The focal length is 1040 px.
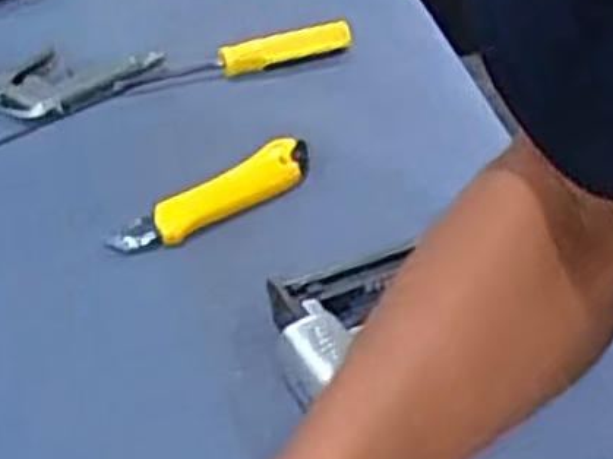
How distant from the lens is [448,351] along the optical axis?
1.219 ft

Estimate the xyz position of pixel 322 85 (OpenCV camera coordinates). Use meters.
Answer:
(0.013, -0.117, 0.840)

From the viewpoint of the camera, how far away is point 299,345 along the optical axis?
63.3 centimetres

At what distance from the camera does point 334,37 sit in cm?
85.3

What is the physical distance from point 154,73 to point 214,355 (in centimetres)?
26.7

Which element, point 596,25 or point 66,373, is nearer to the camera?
point 596,25

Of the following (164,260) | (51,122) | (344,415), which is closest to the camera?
(344,415)

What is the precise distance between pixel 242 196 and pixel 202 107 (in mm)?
113

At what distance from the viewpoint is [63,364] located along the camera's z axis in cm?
65.6

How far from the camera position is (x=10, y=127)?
77.0 cm

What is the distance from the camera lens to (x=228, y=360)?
26.03 inches

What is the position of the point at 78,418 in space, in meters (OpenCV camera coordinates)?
(-0.140, 0.116, 0.635)

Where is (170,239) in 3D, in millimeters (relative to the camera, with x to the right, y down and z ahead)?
(-94, 6, 712)

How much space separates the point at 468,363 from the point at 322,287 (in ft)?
0.999

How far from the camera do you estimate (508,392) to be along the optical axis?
38.7cm

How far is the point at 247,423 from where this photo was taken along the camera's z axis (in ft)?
2.093

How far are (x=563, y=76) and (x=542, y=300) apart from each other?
95 mm

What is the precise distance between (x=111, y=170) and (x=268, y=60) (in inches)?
6.34

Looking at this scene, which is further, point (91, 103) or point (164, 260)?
point (91, 103)

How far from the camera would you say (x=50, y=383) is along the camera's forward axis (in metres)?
0.647

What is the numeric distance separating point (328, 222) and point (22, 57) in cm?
30.6

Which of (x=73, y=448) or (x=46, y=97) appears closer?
(x=73, y=448)

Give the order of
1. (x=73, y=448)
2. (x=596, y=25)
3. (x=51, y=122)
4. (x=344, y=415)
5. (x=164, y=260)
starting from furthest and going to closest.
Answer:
(x=51, y=122)
(x=164, y=260)
(x=73, y=448)
(x=596, y=25)
(x=344, y=415)
